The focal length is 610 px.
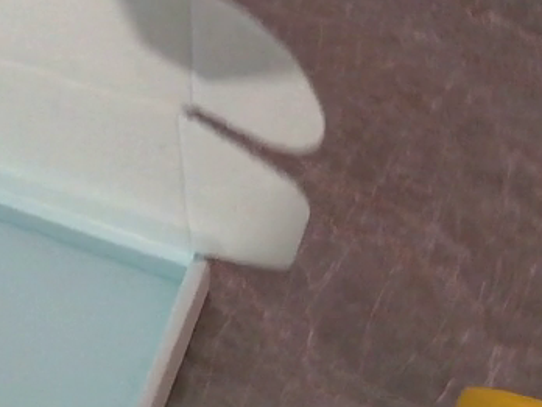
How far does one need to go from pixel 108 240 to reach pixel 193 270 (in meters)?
0.044

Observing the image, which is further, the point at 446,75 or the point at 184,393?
the point at 446,75

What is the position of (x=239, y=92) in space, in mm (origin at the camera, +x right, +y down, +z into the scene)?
(-7, -24, 134)

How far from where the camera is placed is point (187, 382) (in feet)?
0.835

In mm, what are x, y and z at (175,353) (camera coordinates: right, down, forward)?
(-37, 58, 234)

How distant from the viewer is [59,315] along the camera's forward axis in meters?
0.260

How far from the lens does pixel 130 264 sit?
10.64 inches

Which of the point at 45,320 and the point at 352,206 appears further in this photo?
the point at 352,206

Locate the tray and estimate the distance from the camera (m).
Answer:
[11, 339], 0.254 m

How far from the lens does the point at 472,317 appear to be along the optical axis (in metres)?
0.274

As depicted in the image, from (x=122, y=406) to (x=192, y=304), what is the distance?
5.4cm

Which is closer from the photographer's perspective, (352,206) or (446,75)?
(352,206)

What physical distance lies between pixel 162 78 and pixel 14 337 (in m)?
0.170

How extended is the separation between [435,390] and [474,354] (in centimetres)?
2.4

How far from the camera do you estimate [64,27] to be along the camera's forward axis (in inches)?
5.08

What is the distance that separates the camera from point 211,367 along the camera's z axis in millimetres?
258

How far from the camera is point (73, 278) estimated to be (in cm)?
26.7

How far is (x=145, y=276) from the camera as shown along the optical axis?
0.885 ft
